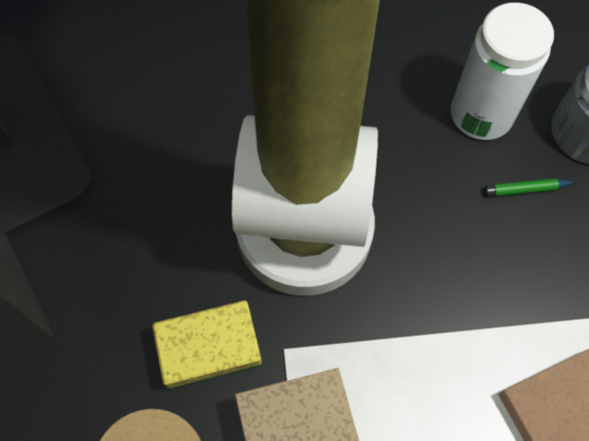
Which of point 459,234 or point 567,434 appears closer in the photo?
point 567,434

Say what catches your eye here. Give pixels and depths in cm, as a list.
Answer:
- marker (525,187): 72.1 cm

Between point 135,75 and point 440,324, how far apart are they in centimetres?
40.4

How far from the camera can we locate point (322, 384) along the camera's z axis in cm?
62.2

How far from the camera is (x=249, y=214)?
0.576 meters

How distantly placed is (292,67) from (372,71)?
1.266 feet

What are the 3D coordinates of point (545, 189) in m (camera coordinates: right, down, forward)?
(0.245, -0.030, 0.724)

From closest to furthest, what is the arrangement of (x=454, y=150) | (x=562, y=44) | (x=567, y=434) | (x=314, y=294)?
(x=567, y=434) → (x=314, y=294) → (x=454, y=150) → (x=562, y=44)

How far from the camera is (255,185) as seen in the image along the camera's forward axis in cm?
56.5

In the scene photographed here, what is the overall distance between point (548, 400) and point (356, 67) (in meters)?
0.358

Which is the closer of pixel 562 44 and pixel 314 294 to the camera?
pixel 314 294

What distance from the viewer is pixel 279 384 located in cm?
62.2

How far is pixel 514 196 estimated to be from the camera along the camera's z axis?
72.9cm

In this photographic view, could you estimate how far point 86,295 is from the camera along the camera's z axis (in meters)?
0.691

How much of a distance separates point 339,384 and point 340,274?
0.098 metres

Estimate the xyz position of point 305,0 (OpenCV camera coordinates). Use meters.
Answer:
(0.006, -0.109, 0.366)

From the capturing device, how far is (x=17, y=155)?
2.418 ft

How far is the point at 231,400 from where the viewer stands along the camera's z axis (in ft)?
2.143
